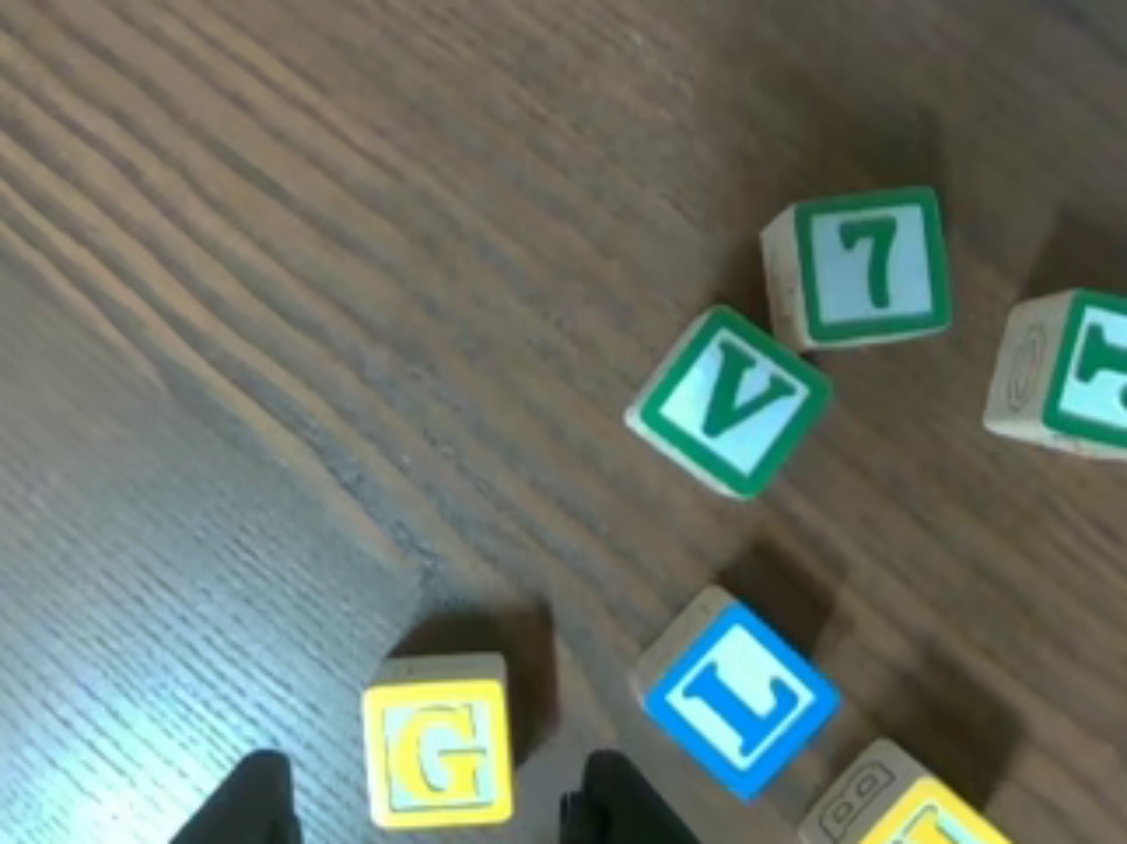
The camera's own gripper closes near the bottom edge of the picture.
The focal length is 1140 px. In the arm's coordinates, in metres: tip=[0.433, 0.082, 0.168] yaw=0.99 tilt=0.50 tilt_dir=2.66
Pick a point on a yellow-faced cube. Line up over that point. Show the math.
Yellow-faced cube: at (439, 744)
Where the gripper would land: (454, 589)
Offset right in the picture ≈ -0.002 m
Offset up in the picture ≈ -0.029 m
Picture right, in the arm's axes = (cos(yaw), sin(yaw)) = (cos(0.99), sin(0.99)) = (0.549, 0.836)
Picture up, in the arm's axes = (-sin(yaw), cos(yaw)) = (-0.836, 0.549)
Move = offset right · picture right + offset up · picture up = -0.002 · (0.549, 0.836) + (-0.029) · (-0.836, 0.549) = (0.023, -0.018) m
New position = tip + move = (0.433, 0.082) + (0.023, -0.018) = (0.456, 0.064) m
Length of the move = √(0.023² + (-0.018)²) = 0.029 m
Lined up before the move (within 0.02 m)? 0.029 ≥ 0.02, so no
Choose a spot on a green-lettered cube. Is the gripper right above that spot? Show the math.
Green-lettered cube: at (729, 407)
Where the gripper would land: (454, 589)
Offset right in the picture ≈ 0.057 m
Offset up in the picture ≈ 0.042 m
Picture right, in the arm's axes = (cos(yaw), sin(yaw)) = (cos(0.99), sin(0.99)) = (0.549, 0.836)
Picture up, in the arm's axes = (-sin(yaw), cos(yaw)) = (-0.836, 0.549)
Move = offset right · picture right + offset up · picture up = 0.057 · (0.549, 0.836) + 0.042 · (-0.836, 0.549) = (-0.004, 0.071) m
New position = tip + move = (0.433, 0.082) + (-0.004, 0.071) = (0.429, 0.153) m
Length of the move = √((-0.004)² + 0.071²) = 0.071 m
Lined up (within 0.02 m)? 0.071 ≥ 0.02, so no
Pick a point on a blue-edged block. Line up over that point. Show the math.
Blue-edged block: at (736, 695)
Where the gripper would land: (454, 589)
Offset right in the picture ≈ 0.059 m
Offset up in the picture ≈ -0.017 m
Picture right, in the arm's axes = (cos(yaw), sin(yaw)) = (cos(0.99), sin(0.99)) = (0.549, 0.836)
Picture up, in the arm's axes = (-sin(yaw), cos(yaw)) = (-0.836, 0.549)
Move = offset right · picture right + offset up · picture up = 0.059 · (0.549, 0.836) + (-0.017) · (-0.836, 0.549) = (0.047, 0.040) m
New position = tip + move = (0.433, 0.082) + (0.047, 0.040) = (0.480, 0.122) m
Length of the move = √(0.047² + 0.040²) = 0.062 m
Lined up before the move (within 0.02 m)? 0.062 ≥ 0.02, so no
